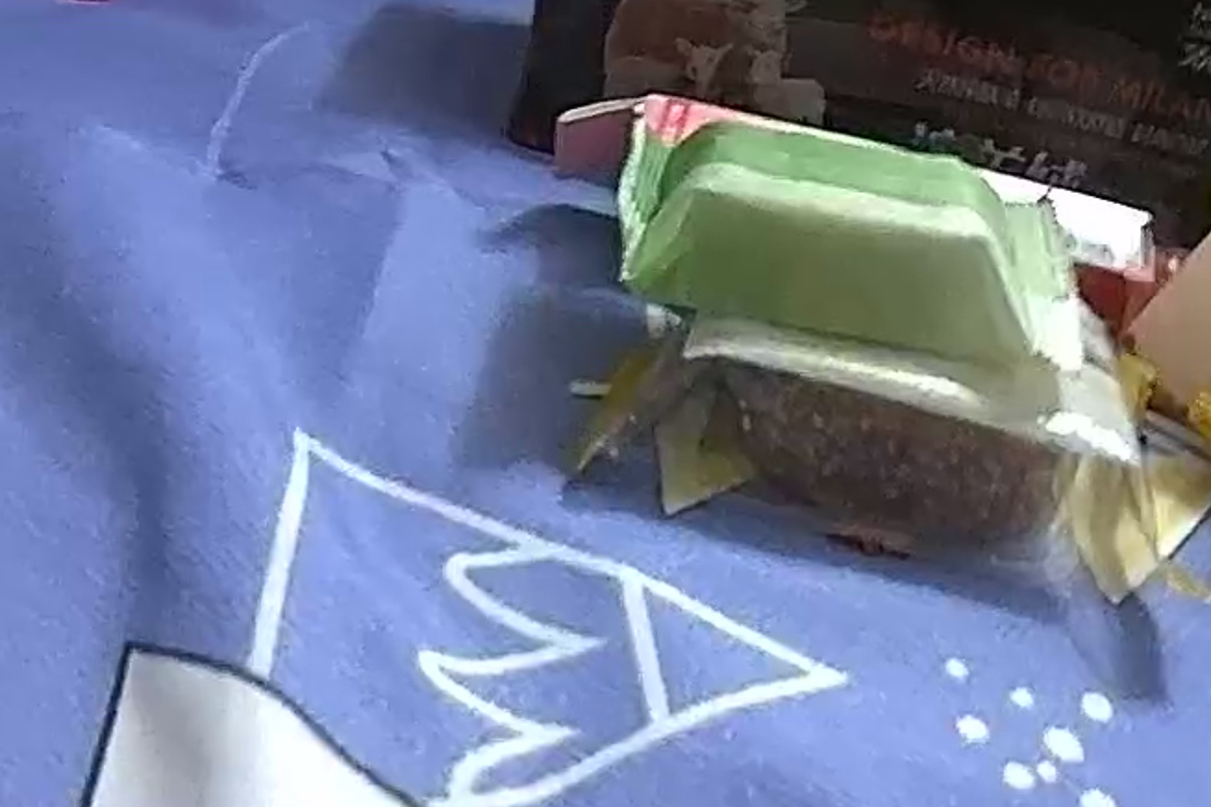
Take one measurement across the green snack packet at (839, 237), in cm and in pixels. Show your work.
True span ≈ 8.4 cm
Edge pixels: (618, 197), (1070, 279)
Span in pixels = √((1070 − 618)² + (279 − 197)²) = 459 px
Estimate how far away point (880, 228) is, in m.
0.23
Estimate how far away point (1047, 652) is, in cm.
23.1
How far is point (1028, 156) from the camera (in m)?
0.35
